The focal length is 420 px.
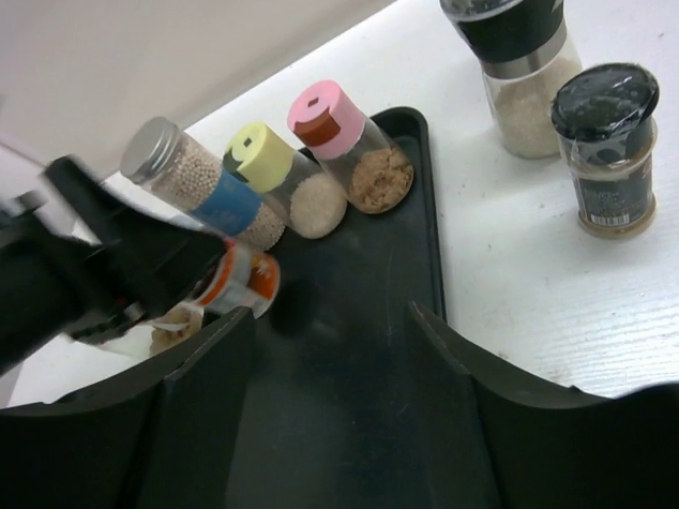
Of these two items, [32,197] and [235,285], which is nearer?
[32,197]

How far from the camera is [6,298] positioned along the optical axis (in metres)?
0.20

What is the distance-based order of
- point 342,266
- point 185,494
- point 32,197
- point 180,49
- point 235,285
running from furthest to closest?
1. point 180,49
2. point 342,266
3. point 235,285
4. point 32,197
5. point 185,494

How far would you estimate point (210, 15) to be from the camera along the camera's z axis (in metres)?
0.54

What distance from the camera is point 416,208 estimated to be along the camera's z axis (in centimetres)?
34.7

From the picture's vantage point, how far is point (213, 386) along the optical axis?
0.332ft

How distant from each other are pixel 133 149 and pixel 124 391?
12.60 inches

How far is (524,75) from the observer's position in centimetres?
24.5

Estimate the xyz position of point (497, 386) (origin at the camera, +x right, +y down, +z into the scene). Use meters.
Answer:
(0.029, 0.024, 0.075)

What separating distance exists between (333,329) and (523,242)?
15.8 centimetres

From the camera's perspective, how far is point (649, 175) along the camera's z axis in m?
0.21

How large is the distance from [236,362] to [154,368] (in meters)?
0.04

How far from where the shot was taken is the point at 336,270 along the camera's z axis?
36.8 cm

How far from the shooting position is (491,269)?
0.29 meters

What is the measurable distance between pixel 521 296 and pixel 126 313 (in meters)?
0.24

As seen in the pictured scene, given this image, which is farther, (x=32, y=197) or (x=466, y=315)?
(x=466, y=315)

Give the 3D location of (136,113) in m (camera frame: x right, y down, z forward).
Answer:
(-0.331, -0.231, 0.687)

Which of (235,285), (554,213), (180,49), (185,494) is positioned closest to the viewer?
(185,494)

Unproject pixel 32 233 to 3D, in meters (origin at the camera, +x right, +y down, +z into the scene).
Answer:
(-0.156, -0.011, 0.213)

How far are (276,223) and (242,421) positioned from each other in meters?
0.18

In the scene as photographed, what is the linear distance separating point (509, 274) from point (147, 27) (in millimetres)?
550

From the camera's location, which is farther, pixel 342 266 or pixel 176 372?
pixel 342 266

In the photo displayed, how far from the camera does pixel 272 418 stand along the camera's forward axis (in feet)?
1.12
